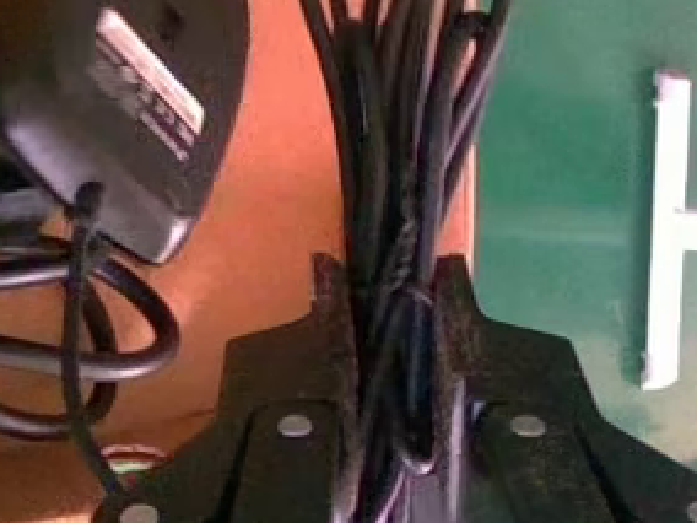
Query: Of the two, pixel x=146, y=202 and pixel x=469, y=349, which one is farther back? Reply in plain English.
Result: Of pixel x=146, y=202 and pixel x=469, y=349, the one farther from the camera is pixel x=146, y=202.
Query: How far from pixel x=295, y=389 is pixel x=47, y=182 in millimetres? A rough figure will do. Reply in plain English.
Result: The direct distance between pixel x=47, y=182 and pixel x=295, y=389 works out to 109 mm.
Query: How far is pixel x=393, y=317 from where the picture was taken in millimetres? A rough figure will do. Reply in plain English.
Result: The estimated depth of pixel x=393, y=317 from the camera is 141 mm.
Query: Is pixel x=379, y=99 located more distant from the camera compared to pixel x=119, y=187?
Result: no
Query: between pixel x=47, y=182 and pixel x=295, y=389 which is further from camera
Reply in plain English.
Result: Between pixel x=47, y=182 and pixel x=295, y=389, the greater distance from the camera belongs to pixel x=47, y=182.
